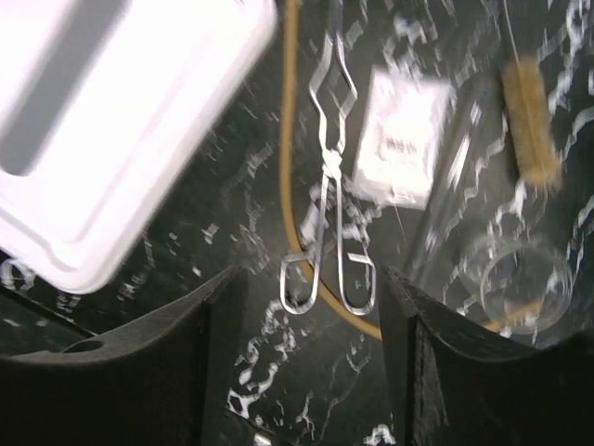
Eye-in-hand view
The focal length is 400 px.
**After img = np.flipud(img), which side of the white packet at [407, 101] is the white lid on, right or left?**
left

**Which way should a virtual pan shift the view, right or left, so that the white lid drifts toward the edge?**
right

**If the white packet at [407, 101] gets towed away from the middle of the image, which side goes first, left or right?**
right

